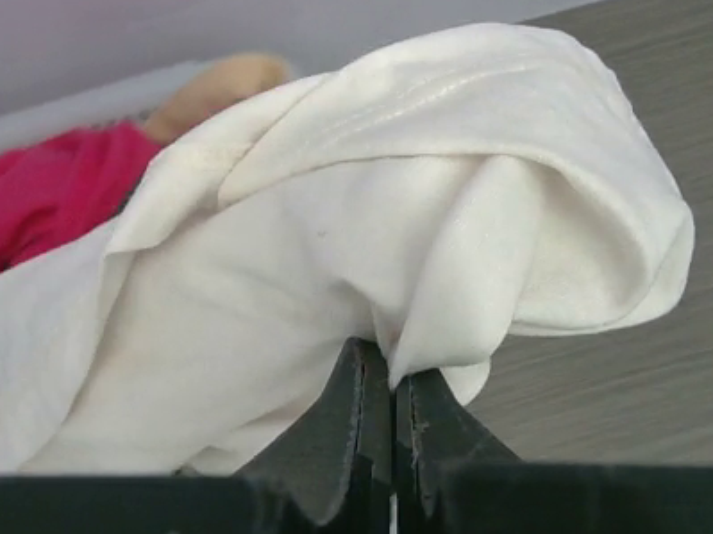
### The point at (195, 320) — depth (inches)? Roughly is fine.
6 inches

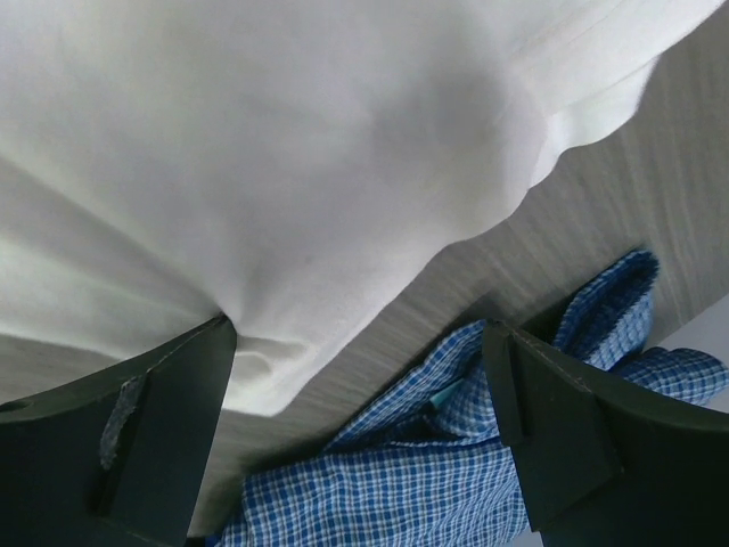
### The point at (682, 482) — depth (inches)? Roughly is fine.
2 inches

